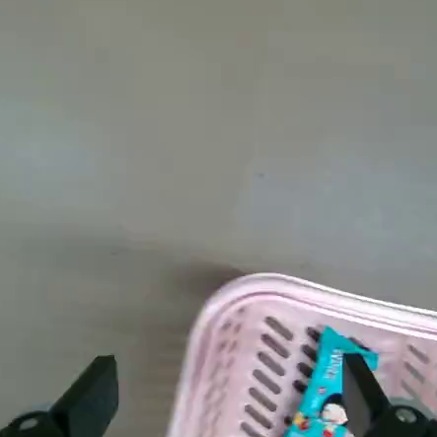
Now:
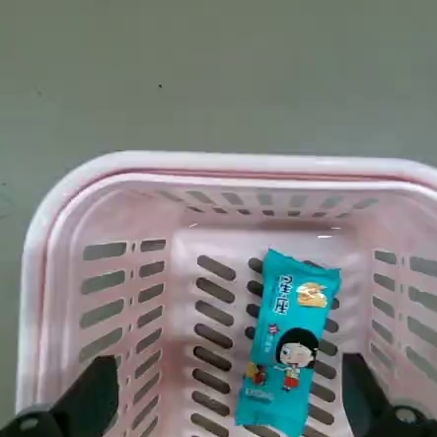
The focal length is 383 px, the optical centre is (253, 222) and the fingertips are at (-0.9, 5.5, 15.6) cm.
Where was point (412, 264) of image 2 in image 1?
out of view
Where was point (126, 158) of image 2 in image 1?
[272, 286]
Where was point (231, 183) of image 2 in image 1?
[331, 314]
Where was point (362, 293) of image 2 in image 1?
[392, 371]
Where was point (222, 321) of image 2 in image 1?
[276, 371]
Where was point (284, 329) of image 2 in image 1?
[330, 392]
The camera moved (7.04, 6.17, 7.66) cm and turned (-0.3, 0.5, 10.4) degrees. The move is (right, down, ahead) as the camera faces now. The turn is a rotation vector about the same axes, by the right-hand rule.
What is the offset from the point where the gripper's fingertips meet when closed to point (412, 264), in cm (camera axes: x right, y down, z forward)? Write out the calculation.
Same point in image 1: out of view, so can't triangulate
Depth ≈ 20.9 cm
Right of the camera = (x - centre x) * depth / focal length = (412 - 253) * 20.9 / 383 = 8.7 cm
Down from the camera = (y - centre y) * depth / focal length = (264 - 222) * 20.9 / 383 = 2.3 cm
Offset = (right, down, depth) - fingertips = (8.7, 2.3, 20.9) - (-0.9, 5.5, 15.6) = (9.6, -3.2, 5.3) cm
Between the fingers? no
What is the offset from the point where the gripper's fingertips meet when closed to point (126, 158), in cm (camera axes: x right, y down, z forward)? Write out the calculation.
Same point in image 1: (272, 286)
Lens distortion: small
Corrected for the turn = (272, 286) rotated by (0.3, -0.5, -10.4) degrees = (280, 280)
Disparity in x = 280 - 126 = 154 px
Pixels from centre = 280 - 253 = 27 px
Depth = (focal length * move right - pixels from centre * move ahead) / disparity = (383 * 7.04 - 27 * 7.66) / 154 = (2696.32 - 206.82) / 154 = 2489.5 / 154 = 16.2 cm
Right of the camera = (x - centre x) * depth / focal length = (126 - 253) * 16.2 / 383 = -5.4 cm
Down from the camera = (y - centre y) * depth / focal length = (158 - 222) * 16.2 / 383 = -2.7 cm
Offset = (right, down, depth) - fingertips = (-5.4, -2.7, 16.2) - (-0.9, 5.5, 15.6) = (-4.5, -8.2, 0.6) cm
Between the fingers? no
